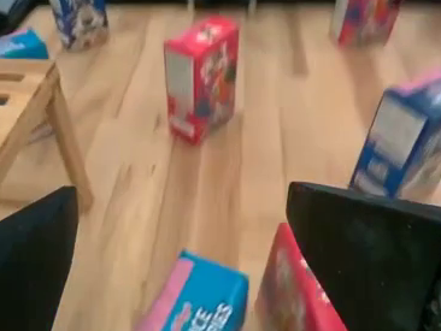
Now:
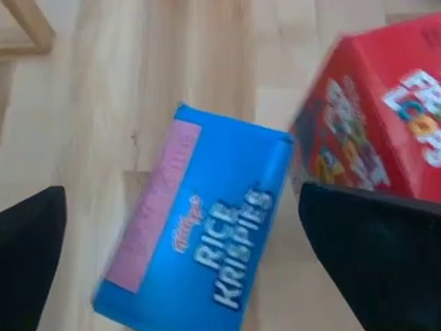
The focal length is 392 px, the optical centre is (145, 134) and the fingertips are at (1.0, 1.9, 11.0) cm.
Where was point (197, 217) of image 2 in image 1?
[187, 315]
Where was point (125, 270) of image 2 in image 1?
out of view
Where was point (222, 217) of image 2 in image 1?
[201, 317]
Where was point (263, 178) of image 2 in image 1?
[229, 297]
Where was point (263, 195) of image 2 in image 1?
[227, 307]
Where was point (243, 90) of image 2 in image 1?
[230, 257]
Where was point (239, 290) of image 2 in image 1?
out of view
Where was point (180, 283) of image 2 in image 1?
out of view
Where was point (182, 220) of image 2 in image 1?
[178, 317]
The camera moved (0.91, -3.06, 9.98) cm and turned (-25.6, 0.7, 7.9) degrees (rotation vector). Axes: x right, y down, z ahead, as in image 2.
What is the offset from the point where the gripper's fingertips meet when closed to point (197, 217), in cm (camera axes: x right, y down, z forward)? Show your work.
Match in image 1: (187, 315)
Lens distortion: small
With the camera's turn undone = (187, 315) rotated by (25.6, -0.7, -7.9) degrees = (189, 123)
Disparity in y = 123 - 217 = -94 px
Pixels from centre = 123 - 134 = -11 px
Depth = (focal length × move down - pixels from centre × move ahead) / disparity = (392 × (-3.06) - (-11) × 9.98) / (-94) = (-1199.52 - (-109.78)) / (-94) = -1089.74 / (-94) = 11.6 cm
Right of the camera = (x - centre x) × depth / focal length = (197 - 145) × 11.6 / 392 = 1.5 cm
Down from the camera = (y - centre y) × depth / focal length = (217 - 134) × 11.6 / 392 = 2.5 cm
From the fingertips = (right, down, depth) - fingertips = (1.5, 2.5, 11.6) - (1.0, 1.9, 11.0) = (0.5, 0.6, 0.6) cm
Between the fingers? yes
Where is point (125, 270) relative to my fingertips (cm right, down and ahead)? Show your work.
Match in image 1: out of view, so can't triangulate
Depth ≈ 11.9 cm
Right of the camera = (x - centre x) × depth / focal length = (125 - 145) × 11.9 / 392 = -0.6 cm
Down from the camera = (y - centre y) × depth / focal length = (270 - 134) × 11.9 / 392 = 4.1 cm
From the fingertips = (right, down, depth) - fingertips = (-0.6, 4.1, 11.9) - (1.0, 1.9, 11.0) = (-1.6, 2.2, 0.9) cm
Between the fingers? no
